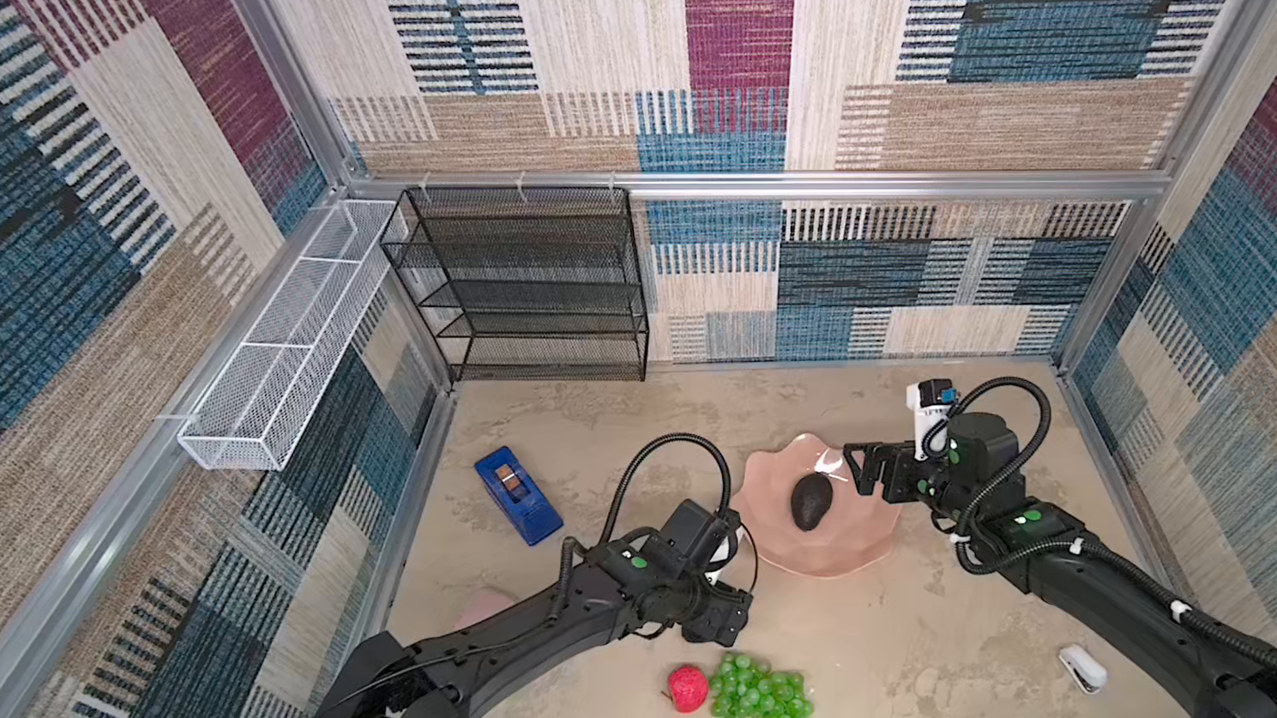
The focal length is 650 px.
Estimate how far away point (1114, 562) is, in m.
0.552
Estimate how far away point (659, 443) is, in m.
0.735
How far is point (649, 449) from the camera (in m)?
0.733
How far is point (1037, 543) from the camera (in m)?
0.590
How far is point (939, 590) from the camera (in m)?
0.955
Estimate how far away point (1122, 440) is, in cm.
111.6
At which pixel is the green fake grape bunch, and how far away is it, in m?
(743, 686), 0.812 m
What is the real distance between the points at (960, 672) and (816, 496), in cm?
30.8
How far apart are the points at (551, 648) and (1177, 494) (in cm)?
93.9
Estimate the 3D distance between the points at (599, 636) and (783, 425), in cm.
63.9
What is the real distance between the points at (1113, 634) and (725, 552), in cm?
35.9
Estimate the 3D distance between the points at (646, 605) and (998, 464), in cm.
36.4
